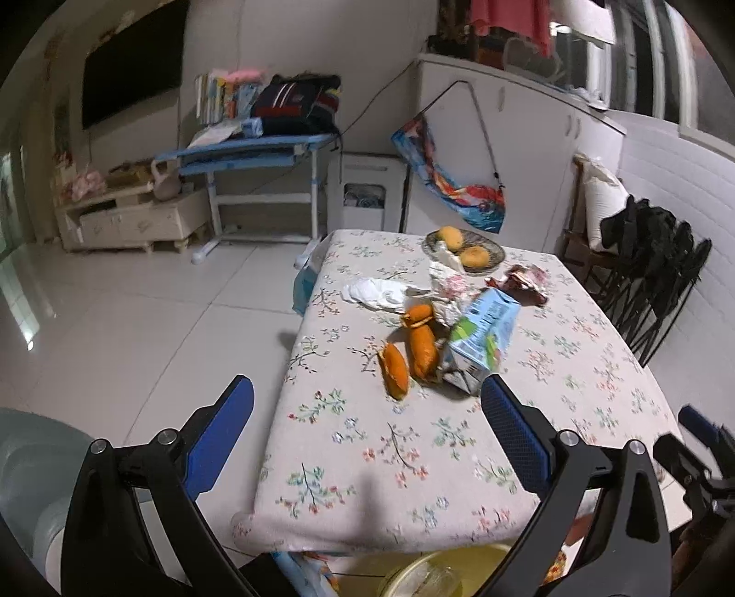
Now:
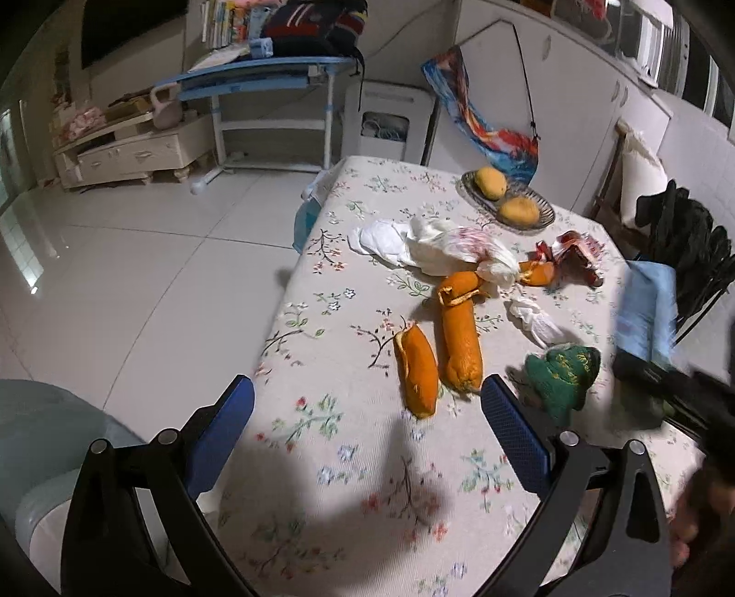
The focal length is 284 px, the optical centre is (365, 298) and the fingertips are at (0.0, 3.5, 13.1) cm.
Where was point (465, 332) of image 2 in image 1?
[424, 343]
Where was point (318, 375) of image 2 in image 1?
[327, 377]
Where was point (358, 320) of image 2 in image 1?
[352, 344]
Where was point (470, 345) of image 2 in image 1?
[428, 350]
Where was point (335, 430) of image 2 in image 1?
[342, 410]
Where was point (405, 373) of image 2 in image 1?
[386, 372]
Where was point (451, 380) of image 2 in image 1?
[418, 375]
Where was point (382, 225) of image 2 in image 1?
[364, 281]
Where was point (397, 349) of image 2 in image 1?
[380, 359]
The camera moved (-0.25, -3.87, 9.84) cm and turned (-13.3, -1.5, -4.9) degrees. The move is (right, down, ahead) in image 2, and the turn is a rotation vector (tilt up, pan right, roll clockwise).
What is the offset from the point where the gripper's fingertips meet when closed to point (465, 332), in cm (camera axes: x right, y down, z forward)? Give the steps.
In image 1: (424, 343)
Lens distortion: small
Without the rotation = (424, 343) rotated by (13.3, 1.5, 4.9) degrees = (430, 282)
Parallax in y = 282 - 332 = -50 px
Pixels from centre = 282 - 298 = -16 px
Depth = (focal length * move down - pixels from centre * move ahead) / parallax = (284 * (-3.87) - (-16) * 9.84) / (-50) = (-1099.08 - (-157.44)) / (-50) = -941.64 / (-50) = 18.8 cm
Right of the camera ≈ 7.0 cm
Down from the camera ≈ 2.3 cm
Offset = (right, down, depth) - fingertips = (7.0, 2.3, 18.8) - (0.0, 3.5, 13.1) = (7.0, -1.2, 5.7) cm
Would the fingertips close on that exact spot? no
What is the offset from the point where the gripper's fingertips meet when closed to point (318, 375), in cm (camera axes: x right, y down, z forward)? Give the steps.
In image 1: (327, 377)
Lens distortion: small
Without the rotation = (327, 377) rotated by (13.3, 1.5, 4.9) degrees = (332, 306)
Parallax in y = 306 - 375 = -69 px
Pixels from centre = 306 - 298 = 8 px
Depth = (focal length * move down - pixels from centre * move ahead) / parallax = (284 * (-3.87) - 8 * 9.84) / (-69) = (-1099.08 - 78.72) / (-69) = -1177.8 / (-69) = 17.1 cm
Right of the camera ≈ -3.0 cm
Down from the camera ≈ 4.8 cm
Offset = (right, down, depth) - fingertips = (-3.0, 4.8, 17.1) - (0.0, 3.5, 13.1) = (-3.0, 1.3, 4.0) cm
Would the fingertips close on that exact spot? no
